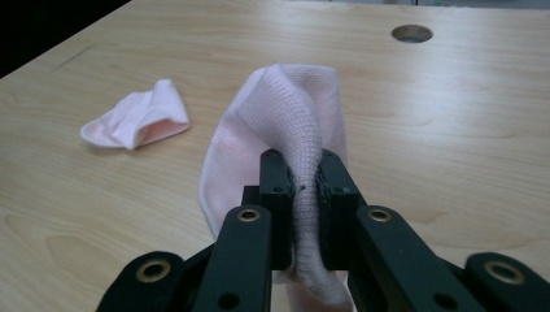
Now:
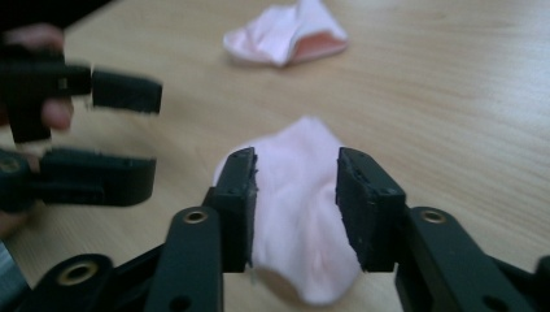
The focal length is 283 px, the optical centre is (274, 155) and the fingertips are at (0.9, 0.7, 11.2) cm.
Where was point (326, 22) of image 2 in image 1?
[171, 107]
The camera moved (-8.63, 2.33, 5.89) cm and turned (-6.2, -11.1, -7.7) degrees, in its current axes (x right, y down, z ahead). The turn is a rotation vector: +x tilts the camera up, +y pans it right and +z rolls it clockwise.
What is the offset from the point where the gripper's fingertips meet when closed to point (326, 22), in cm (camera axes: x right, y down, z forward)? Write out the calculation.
Match in image 1: (171, 107)
Lens distortion: small
With the camera's turn undone = (171, 107) rotated by (6.2, 11.1, 7.7) degrees = (237, 68)
Shift in x = 237 − 326 = -89 px
Pixels from centre = 237 − 274 = -37 px
Depth = (focal length × move right − pixels from centre × move ahead) / shift = (283 × (-8.63) − (-37) × 5.89) / (-89) = (-2442.29 − (-217.93)) / (-89) = -2224.36 / (-89) = 25.0 cm
Right of the camera = (x − centre x) × depth / focal length = (326 − 274) × 25.0 / 283 = 4.6 cm
Down from the camera = (y − centre y) × depth / focal length = (22 − 155) × 25.0 / 283 = -11.7 cm
From the fingertips = (right, down, depth) − fingertips = (4.6, -11.7, 25.0) − (0.9, 0.7, 11.2) = (3.7, -12.4, 13.8) cm
Is that point where the fingertips would close? no
